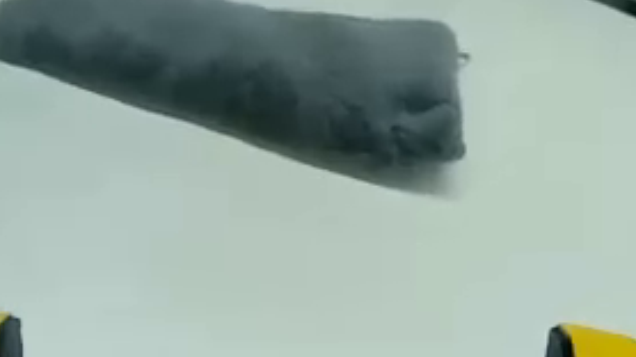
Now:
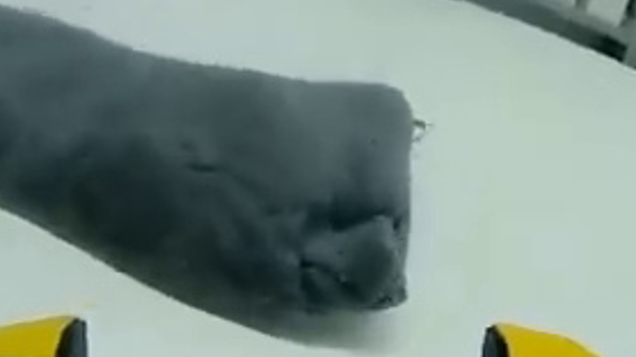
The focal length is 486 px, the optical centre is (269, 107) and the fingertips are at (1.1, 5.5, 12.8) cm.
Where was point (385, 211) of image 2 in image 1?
[447, 101]
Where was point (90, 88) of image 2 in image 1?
[209, 25]
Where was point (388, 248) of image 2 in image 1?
[451, 121]
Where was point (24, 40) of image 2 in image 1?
out of view
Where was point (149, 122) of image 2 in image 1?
[263, 47]
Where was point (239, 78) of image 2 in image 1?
[315, 19]
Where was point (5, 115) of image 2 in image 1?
[150, 46]
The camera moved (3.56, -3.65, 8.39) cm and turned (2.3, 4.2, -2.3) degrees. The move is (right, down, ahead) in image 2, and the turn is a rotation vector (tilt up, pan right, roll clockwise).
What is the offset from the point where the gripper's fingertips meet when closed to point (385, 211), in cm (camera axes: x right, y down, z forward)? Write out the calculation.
Same point in image 1: (447, 101)
Lens distortion: small
With the camera's turn undone = (447, 101) rotated by (-2.3, -4.2, 2.3) degrees = (407, 127)
Shift in y = 127 - 211 = -84 px
Pixels from centre = 127 - 107 = 20 px
Depth = (focal length · move down - pixels from centre · move ahead) / shift = (486 · (-3.65) - 20 · 8.39) / (-84) = (-1773.9 - 167.8) / (-84) = -1941.7 / (-84) = 23.1 cm
Right of the camera ≈ 5.7 cm
Down from the camera ≈ 5.1 cm
From the fingertips = (right, down, depth) - fingertips = (5.7, 5.1, 23.1) - (1.1, 5.5, 12.8) = (4.6, -0.4, 10.3) cm
Between the fingers? no
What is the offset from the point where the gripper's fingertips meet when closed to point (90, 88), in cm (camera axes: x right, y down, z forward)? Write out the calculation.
Same point in image 1: (209, 25)
Lens distortion: too large to triangulate
Depth ≈ 26.7 cm
Right of the camera ≈ -10.4 cm
Down from the camera ≈ -1.2 cm
From the fingertips = (right, down, depth) - fingertips = (-10.4, -1.2, 26.7) - (1.1, 5.5, 12.8) = (-11.5, -6.7, 13.9) cm
Between the fingers? no
